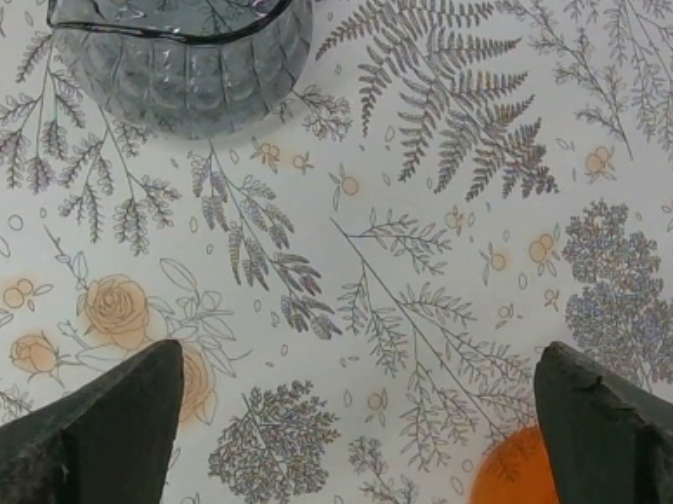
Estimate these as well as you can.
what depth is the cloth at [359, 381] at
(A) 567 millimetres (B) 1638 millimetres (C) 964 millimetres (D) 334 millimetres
D
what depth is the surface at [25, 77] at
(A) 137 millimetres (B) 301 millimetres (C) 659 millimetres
B
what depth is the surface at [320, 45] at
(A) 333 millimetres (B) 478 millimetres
A
